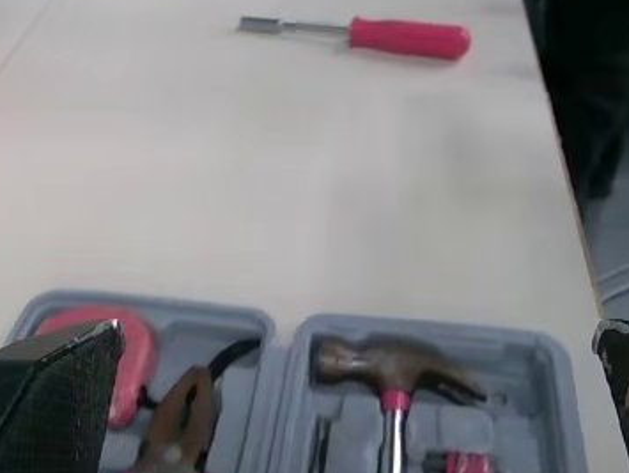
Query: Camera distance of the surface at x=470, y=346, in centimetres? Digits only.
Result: 30.7
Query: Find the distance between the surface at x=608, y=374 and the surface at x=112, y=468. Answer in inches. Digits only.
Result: 8.7
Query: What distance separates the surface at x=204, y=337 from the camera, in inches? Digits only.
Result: 12.6
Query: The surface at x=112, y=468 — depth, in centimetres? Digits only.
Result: 26.7
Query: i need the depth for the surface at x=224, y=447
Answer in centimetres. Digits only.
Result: 27.2
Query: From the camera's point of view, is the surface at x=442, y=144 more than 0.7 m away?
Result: no
